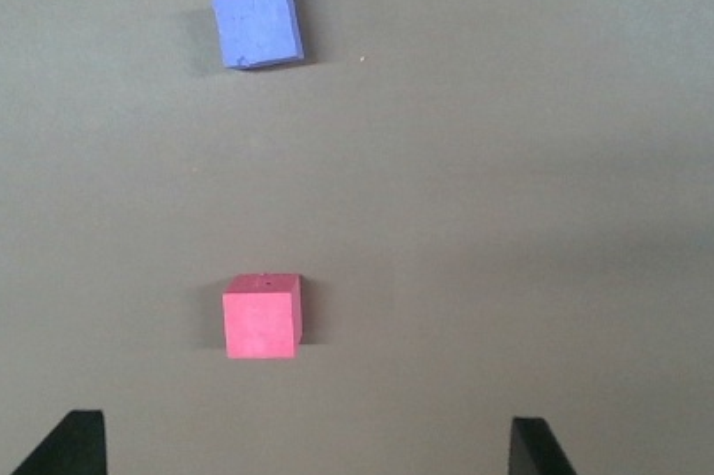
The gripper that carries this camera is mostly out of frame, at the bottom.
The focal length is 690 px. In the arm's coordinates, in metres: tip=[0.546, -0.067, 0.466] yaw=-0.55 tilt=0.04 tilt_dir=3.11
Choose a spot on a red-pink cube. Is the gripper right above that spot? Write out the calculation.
Red-pink cube: pixel (262, 302)
Where the gripper would land: (358, 208)
Gap right in the image ~ -0.084 m
Gap up in the image ~ -0.074 m
Image right, in the arm's axes = (cos(yaw), sin(yaw)) = (cos(-0.55), sin(-0.55)) = (0.853, -0.523)
Image up, in the arm's axes = (-sin(yaw), cos(yaw)) = (0.523, 0.853)
Move = gap right * image right + gap up * image up = -0.084 * (0.853, -0.523) + (-0.074) * (0.523, 0.853) = (-0.110, -0.019) m
Goal = tip + move = (0.546, -0.067) + (-0.110, -0.019) = (0.436, -0.086) m
Length of the move = sqrt((-0.110)**2 + (-0.019)**2) = 0.112 m
Lined up (within 0.02 m)? 0.112 >= 0.02, so no
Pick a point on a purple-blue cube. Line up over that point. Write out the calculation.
Purple-blue cube: pixel (258, 25)
Where the gripper would land: (358, 208)
Gap right in the image ~ -0.077 m
Gap up in the image ~ 0.159 m
Image right, in the arm's axes = (cos(yaw), sin(yaw)) = (cos(-0.55), sin(-0.55)) = (0.853, -0.523)
Image up, in the arm's axes = (-sin(yaw), cos(yaw)) = (0.523, 0.853)
Move = gap right * image right + gap up * image up = -0.077 * (0.853, -0.523) + 0.159 * (0.523, 0.853) = (0.017, 0.176) m
Goal = tip + move = (0.546, -0.067) + (0.017, 0.176) = (0.563, 0.109) m
Length of the move = sqrt(0.017**2 + 0.176**2) = 0.177 m
Lined up to begin with (within 0.02 m)? 0.177 >= 0.02, so no
